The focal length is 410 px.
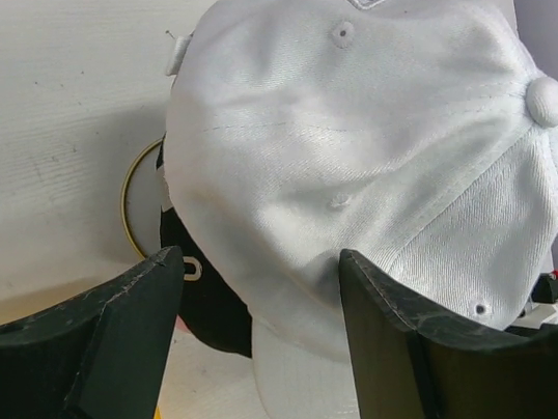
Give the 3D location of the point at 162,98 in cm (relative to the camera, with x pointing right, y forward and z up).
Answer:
(-11.0, 38.3, 10.5)

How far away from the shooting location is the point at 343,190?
0.154 metres

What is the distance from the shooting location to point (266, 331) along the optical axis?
7.13 inches

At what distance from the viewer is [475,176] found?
0.165 meters

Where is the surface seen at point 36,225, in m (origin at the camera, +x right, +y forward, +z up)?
(-0.200, 0.332, -0.013)

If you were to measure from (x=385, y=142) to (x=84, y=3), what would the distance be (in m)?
0.322

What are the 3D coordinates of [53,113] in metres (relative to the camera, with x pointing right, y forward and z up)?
(-0.189, 0.337, 0.080)

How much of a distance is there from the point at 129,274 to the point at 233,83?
8.7 centimetres

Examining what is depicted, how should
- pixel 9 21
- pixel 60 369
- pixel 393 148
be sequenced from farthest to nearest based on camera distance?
pixel 9 21 → pixel 393 148 → pixel 60 369

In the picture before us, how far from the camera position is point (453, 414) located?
5.9cm

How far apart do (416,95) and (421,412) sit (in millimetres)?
129

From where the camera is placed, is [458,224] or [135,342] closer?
[135,342]

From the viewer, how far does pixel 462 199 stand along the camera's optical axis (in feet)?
0.545

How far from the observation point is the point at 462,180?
165mm

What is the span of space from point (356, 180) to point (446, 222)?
44mm

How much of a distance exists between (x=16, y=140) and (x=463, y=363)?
0.369 meters

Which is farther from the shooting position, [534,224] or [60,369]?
[534,224]

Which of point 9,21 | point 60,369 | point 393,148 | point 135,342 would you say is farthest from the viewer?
point 9,21

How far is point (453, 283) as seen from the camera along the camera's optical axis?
16.9 cm

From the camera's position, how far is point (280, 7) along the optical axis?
180 mm

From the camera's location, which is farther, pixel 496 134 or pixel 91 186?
pixel 91 186

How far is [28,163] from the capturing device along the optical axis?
0.329 meters

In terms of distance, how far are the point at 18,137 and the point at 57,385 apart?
12.76 inches
